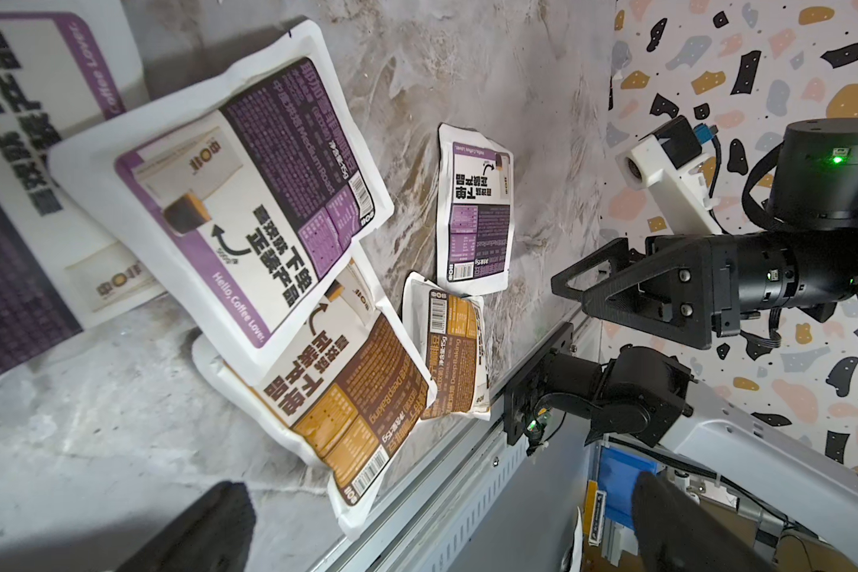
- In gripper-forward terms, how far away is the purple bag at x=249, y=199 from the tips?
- Estimated 3.5 inches.
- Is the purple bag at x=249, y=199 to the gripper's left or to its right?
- For the purple bag at x=249, y=199, it's left.
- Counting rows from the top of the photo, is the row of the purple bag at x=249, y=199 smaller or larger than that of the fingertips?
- The row number is smaller for the purple bag at x=249, y=199.
